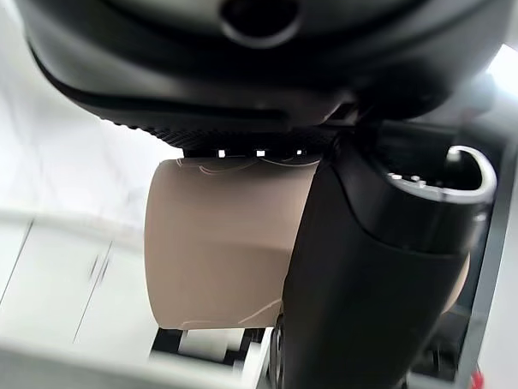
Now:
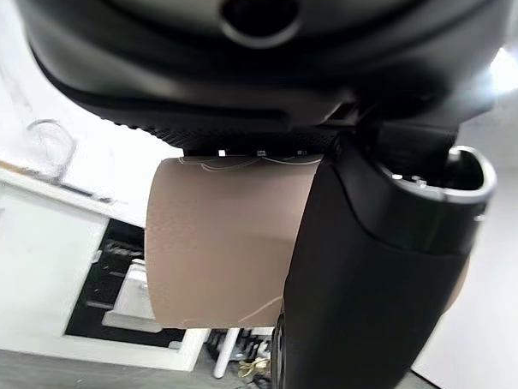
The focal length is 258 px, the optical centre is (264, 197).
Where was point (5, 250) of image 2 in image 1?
[110, 300]
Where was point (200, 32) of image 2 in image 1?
on the gripper
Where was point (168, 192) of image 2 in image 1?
moved
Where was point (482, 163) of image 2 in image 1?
on the gripper
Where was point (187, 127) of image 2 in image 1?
on the gripper
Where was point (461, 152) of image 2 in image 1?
on the gripper
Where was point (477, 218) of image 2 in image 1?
on the gripper
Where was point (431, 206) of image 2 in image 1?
on the gripper
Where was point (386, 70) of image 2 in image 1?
on the gripper
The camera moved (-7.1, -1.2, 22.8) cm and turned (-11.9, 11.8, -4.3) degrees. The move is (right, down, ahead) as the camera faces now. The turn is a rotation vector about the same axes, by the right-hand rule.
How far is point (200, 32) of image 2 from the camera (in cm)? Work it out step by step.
Match in image 1: it moves with the camera, so can't triangulate
Estimated depth ~ 4.6 cm
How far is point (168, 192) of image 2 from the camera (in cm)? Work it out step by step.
Match in image 1: it moved, so can't triangulate
Estimated depth ~ 9.2 cm
